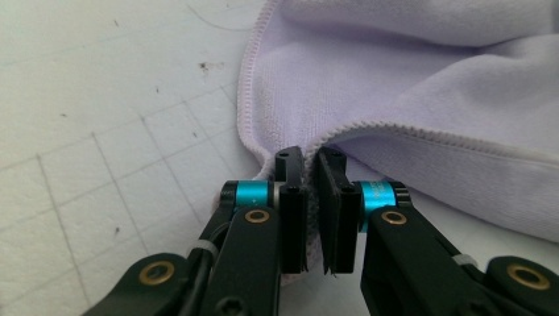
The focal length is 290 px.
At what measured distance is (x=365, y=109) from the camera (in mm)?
133

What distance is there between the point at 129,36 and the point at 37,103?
57 millimetres

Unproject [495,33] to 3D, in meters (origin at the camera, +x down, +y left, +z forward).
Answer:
(-0.071, -0.123, 0.161)

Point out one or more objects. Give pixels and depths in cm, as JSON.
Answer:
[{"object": "towel", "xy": [427, 86], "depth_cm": 13.7}]

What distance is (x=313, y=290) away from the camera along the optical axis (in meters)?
0.094

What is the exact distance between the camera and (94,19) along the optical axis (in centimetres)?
15.5

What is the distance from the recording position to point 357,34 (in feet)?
0.535

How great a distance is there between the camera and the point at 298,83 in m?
0.137

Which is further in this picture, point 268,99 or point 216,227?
point 268,99

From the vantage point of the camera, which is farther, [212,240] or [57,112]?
[57,112]

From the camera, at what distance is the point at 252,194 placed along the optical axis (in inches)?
3.20

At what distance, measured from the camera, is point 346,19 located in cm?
15.1

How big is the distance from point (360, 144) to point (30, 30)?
169 mm

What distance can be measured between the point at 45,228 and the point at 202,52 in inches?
4.18

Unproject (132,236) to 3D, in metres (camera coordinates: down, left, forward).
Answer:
(0.027, 0.051, 0.098)

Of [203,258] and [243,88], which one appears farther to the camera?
[243,88]

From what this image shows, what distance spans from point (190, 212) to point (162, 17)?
122 millimetres

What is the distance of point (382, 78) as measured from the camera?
0.155m
